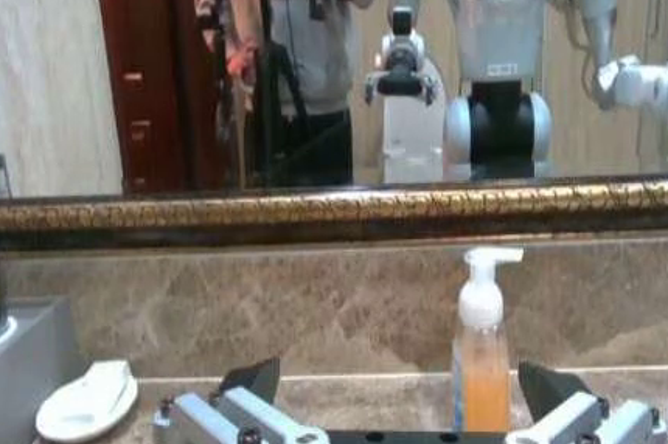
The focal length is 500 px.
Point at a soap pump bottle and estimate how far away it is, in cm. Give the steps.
Location: (487, 343)
Edges: (454, 337), (507, 341)
Span in the image = sqrt((507 - 454)^2 + (341 - 337)^2) = 53 px
Physical span: about 4.1 cm
Depth = focal length * physical span / span in the image = 500 * 4.1 / 53 = 38.7 cm
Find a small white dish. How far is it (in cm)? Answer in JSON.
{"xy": [89, 399], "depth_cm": 45.2}
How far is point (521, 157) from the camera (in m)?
0.993
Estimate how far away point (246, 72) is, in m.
1.253
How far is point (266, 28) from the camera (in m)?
1.216
